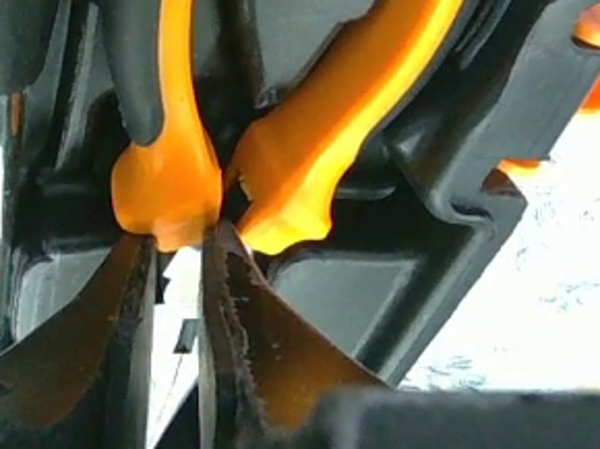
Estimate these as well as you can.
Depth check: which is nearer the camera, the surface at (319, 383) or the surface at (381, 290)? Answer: The surface at (319, 383)
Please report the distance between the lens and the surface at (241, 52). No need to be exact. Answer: 5 inches
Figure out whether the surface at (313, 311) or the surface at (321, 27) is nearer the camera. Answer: The surface at (321, 27)
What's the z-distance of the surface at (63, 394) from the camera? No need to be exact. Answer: 3 inches
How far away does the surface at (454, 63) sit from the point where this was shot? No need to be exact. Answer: 5 inches
